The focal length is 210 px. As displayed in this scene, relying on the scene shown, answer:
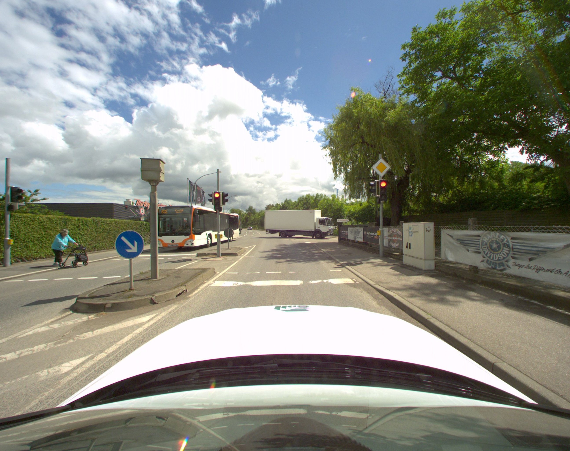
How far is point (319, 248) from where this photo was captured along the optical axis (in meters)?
13.3

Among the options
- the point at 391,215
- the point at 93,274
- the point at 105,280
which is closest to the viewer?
the point at 105,280

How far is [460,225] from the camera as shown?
14.7 meters

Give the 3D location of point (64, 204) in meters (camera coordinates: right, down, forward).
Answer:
(-25.96, -2.27, 24.62)

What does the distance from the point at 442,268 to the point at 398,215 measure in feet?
49.9

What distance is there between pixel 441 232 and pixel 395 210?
1494 cm

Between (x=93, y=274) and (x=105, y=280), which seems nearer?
(x=105, y=280)

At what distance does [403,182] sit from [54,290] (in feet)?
70.8

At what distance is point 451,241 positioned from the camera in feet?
18.3

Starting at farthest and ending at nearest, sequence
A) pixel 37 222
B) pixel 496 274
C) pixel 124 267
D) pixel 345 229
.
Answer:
pixel 345 229 > pixel 37 222 > pixel 124 267 > pixel 496 274

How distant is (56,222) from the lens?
10.4 metres

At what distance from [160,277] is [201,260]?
12.3 feet

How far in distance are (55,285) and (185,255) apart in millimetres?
5659

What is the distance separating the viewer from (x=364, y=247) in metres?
11.7

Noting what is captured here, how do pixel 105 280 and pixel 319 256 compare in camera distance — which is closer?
pixel 105 280

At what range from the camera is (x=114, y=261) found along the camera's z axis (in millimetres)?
10140

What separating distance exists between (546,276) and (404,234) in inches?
146

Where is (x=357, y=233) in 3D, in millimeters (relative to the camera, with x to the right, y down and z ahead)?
(4172, 579, 13038)

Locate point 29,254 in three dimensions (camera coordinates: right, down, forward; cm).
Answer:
(-1133, 130, 932)

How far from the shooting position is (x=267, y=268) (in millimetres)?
7527

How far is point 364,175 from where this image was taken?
54.6 feet

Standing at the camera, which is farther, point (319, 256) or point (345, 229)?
point (345, 229)

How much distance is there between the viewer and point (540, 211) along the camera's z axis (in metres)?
11.8
